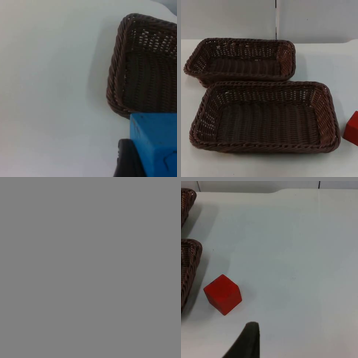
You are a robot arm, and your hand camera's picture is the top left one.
**Question:** closest to cam between the blue cube at pixel 172,147 and the spot at pixel 87,69?
**Answer:** blue cube at pixel 172,147

**Question:** quick q: the spot at pixel 10,6 farther from cam than the spot at pixel 145,143? Answer yes or no.
**Answer:** Yes

**Question:** Let me know the depth of the spot at pixel 147,22. I need it in centimeters.
**Answer:** 39.5

**Question:** Quick one: depth of the spot at pixel 134,162? I need it in centimeters.
**Answer:** 8.8

**Question:** The spot at pixel 112,141 — depth? I need it in centimeters.
**Answer:** 36.9

**Question:** For this image, is the spot at pixel 58,18 less than 27 cm away from the camera? Answer yes or no.
**Answer:** No

**Question:** How far do you reckon the blue cube at pixel 172,147 is from the spot at pixel 147,22? I need it in centimeters.
**Answer:** 35.4

